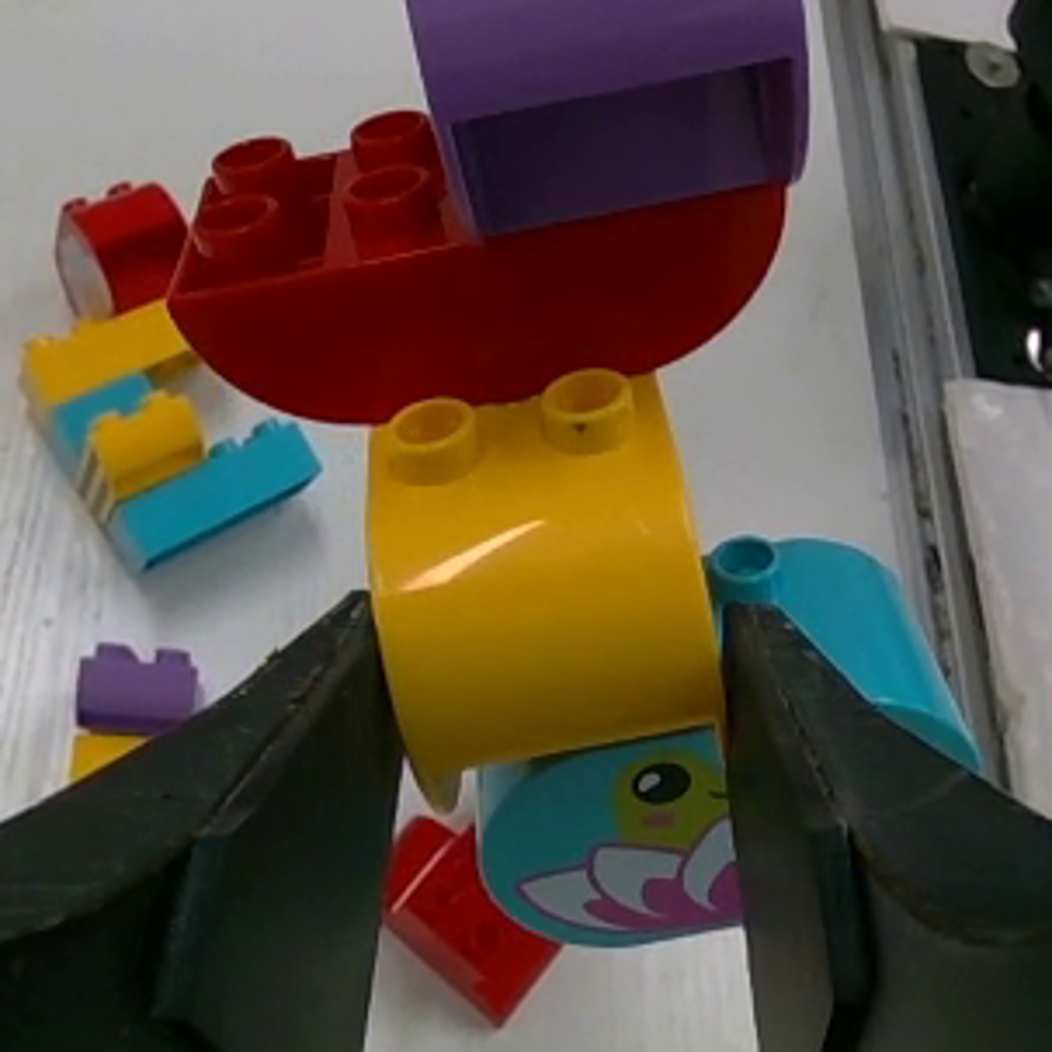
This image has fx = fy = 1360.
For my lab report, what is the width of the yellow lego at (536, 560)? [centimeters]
3.1 cm
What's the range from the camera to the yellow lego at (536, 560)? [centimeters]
13.0 cm
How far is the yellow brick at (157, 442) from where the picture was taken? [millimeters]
411 mm
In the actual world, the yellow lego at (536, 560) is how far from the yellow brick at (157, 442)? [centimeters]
31.0 cm
